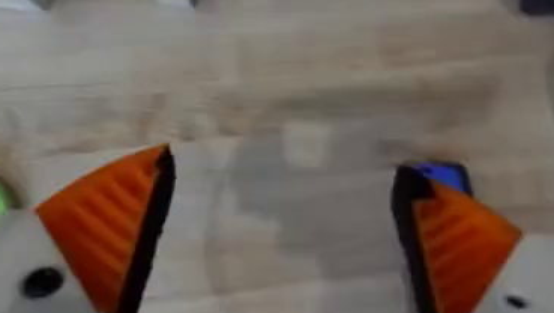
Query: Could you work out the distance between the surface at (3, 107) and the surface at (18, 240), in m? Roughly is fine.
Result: Around 0.36 metres
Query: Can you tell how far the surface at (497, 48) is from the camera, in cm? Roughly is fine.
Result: Around 50 centimetres
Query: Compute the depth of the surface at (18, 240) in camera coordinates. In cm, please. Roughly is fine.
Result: Around 16 centimetres
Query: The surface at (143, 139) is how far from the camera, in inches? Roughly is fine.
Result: Around 19 inches
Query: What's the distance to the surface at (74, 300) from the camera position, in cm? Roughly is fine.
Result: Around 14 centimetres
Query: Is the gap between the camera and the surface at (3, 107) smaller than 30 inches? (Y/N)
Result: Y
